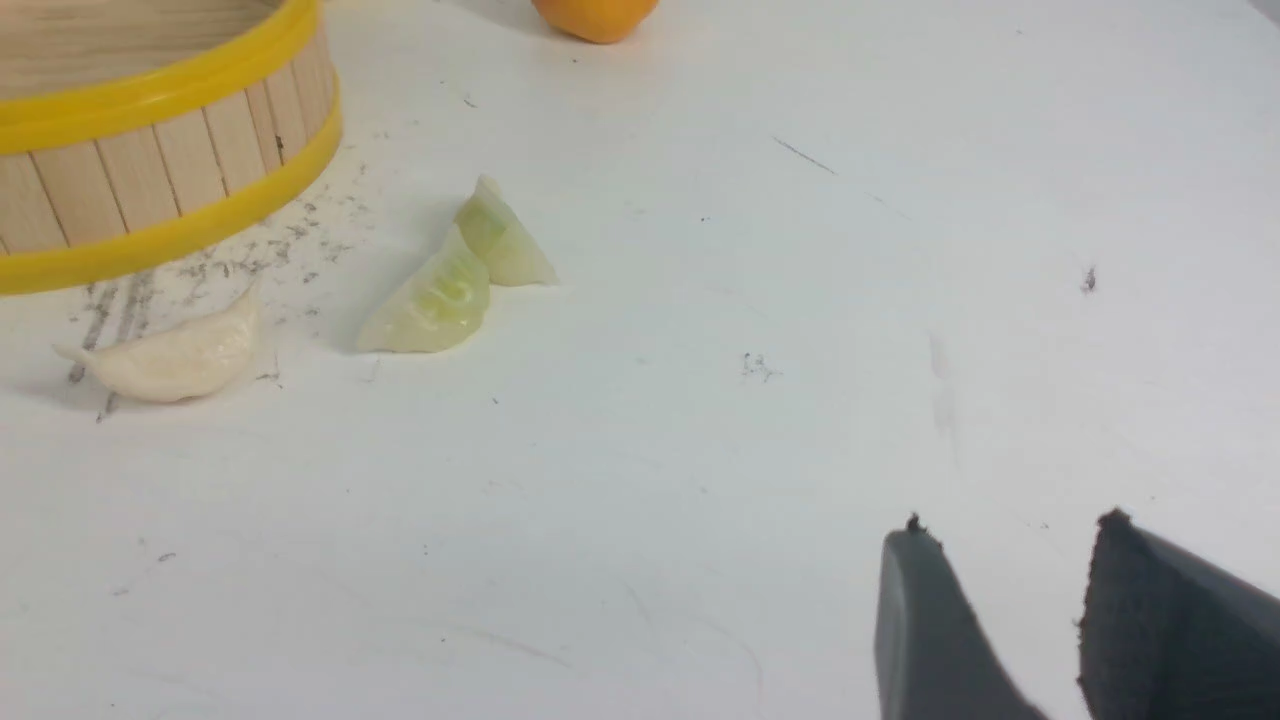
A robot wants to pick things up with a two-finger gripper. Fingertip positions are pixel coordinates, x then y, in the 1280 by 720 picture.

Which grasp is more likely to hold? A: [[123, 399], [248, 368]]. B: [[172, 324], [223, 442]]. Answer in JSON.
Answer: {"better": "B", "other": "too_narrow"}

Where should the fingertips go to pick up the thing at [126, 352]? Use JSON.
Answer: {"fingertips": [[54, 396], [293, 329]]}

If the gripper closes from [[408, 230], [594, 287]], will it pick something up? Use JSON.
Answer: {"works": true}

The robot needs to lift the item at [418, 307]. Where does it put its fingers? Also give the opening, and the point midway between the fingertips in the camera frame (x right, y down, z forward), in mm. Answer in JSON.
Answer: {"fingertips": [[403, 250], [548, 314]], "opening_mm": 66, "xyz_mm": [-68, -35, 331]}

